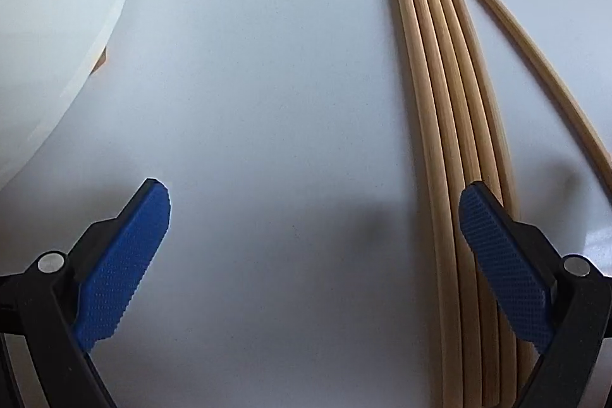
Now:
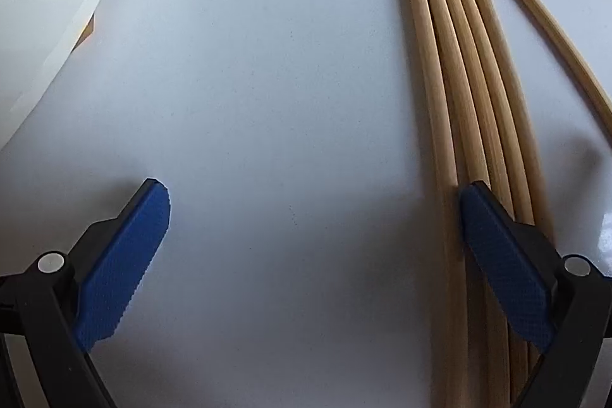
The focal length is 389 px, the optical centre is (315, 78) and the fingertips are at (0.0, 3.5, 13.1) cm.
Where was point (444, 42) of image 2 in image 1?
[434, 72]
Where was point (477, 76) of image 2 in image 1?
[462, 103]
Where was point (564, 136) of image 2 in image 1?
[543, 159]
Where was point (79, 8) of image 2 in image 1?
[94, 40]
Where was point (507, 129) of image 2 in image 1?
[489, 154]
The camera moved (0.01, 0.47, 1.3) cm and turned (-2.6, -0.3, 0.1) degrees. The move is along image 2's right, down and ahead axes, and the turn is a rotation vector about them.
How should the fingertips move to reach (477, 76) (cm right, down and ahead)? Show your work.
Match in image 1: (462, 103)
Lens distortion: too large to triangulate
Estimated depth ≈ 13.3 cm
Right of the camera ≈ 5.9 cm
Down from the camera ≈ -0.1 cm
Offset = (right, down, depth) − fingertips = (5.9, -0.1, 13.3) − (0.0, 3.5, 13.1) = (5.9, -3.6, 0.2) cm
Between the fingers? no
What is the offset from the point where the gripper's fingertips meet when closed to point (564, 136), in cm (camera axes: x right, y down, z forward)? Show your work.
Match in image 1: (543, 159)
Lens distortion: too large to triangulate
Estimated depth ≈ 12.6 cm
Right of the camera ≈ 9.6 cm
Down from the camera ≈ 2.2 cm
Offset = (right, down, depth) − fingertips = (9.6, 2.2, 12.6) − (0.0, 3.5, 13.1) = (9.6, -1.3, -0.5) cm
Between the fingers? no
